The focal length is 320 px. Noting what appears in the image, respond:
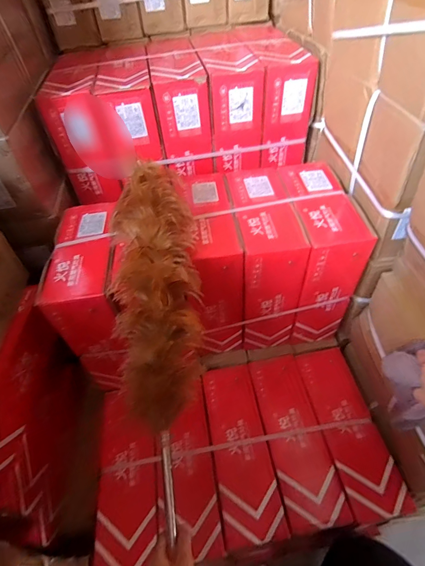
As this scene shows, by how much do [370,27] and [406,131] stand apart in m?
0.221

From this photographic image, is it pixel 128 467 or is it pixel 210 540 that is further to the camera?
pixel 128 467

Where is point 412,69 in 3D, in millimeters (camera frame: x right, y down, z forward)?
(323, -344, 520)

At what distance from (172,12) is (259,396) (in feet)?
3.899

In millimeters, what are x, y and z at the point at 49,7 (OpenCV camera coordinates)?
(-481, -812, 953)

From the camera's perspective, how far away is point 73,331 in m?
0.695

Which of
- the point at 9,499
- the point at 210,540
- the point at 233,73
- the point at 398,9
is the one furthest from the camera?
the point at 233,73

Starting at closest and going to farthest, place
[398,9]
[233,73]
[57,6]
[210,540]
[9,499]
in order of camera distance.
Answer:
[398,9], [9,499], [210,540], [233,73], [57,6]

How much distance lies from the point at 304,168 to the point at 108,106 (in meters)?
0.506

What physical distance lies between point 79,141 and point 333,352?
35.75 inches

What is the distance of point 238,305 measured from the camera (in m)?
0.794

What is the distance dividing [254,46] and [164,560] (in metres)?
1.158

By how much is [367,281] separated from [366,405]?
33.5 centimetres

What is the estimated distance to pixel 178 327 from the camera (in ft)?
1.700

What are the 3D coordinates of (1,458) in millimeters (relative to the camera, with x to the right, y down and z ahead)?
(-399, 331, 610)

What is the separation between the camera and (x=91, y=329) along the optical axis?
0.703 meters

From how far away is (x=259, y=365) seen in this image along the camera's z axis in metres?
0.938

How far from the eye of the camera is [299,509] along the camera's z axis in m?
0.704

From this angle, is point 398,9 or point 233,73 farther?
point 233,73

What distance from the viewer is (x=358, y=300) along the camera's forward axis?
2.829 ft

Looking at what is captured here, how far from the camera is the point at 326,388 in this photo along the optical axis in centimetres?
87.4

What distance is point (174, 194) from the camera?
0.620 m

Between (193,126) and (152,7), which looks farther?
(152,7)
